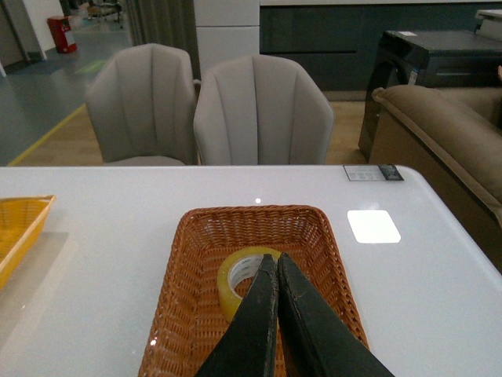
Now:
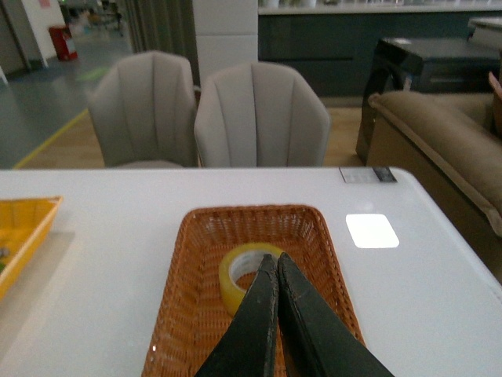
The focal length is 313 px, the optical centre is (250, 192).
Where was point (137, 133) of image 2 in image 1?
[136, 128]
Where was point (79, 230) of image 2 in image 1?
[73, 230]
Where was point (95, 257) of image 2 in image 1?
[89, 259]
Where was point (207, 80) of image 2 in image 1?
[207, 74]
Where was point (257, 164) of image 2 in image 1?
[258, 161]
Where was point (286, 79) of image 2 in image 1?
[288, 73]
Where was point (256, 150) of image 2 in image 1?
[257, 146]
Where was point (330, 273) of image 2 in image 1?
[335, 280]
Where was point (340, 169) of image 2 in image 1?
[344, 166]
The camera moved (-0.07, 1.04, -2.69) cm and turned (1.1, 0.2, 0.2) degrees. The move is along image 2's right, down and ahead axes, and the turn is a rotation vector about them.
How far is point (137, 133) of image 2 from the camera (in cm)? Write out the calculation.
In image 1: (136, 128)
Lens distortion: small
Corrected for the turn = (136, 128) rotated by (-1.1, -0.2, -0.2) degrees = (135, 135)
Parallax in x = 135 − 137 = -2 px, too small to triangulate
Estimated depth ≈ 143.3 cm
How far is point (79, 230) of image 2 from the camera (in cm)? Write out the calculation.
In image 1: (73, 230)
Lens distortion: small
Corrected for the turn = (73, 230) rotated by (-1.1, -0.2, -0.2) degrees = (71, 237)
Parallax in x = 71 − 79 = -8 px, too small to triangulate
Estimated depth ≈ 62.3 cm
